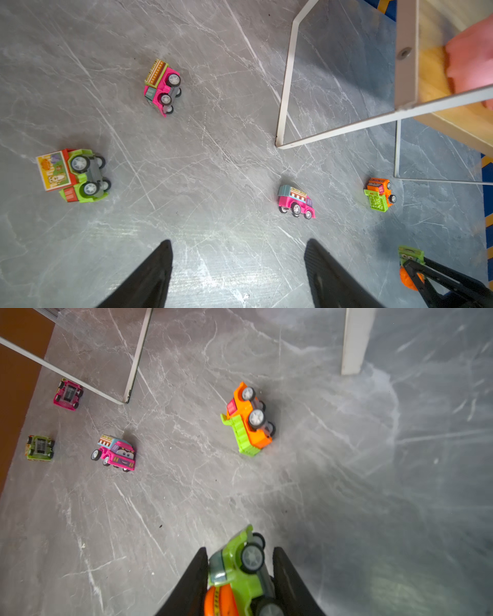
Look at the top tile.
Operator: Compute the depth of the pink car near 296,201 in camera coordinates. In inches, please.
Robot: Estimated at 9.1 inches.
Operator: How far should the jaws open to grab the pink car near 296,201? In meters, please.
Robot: I'd say 0.032 meters.
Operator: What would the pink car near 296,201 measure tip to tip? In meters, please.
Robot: close to 0.049 meters
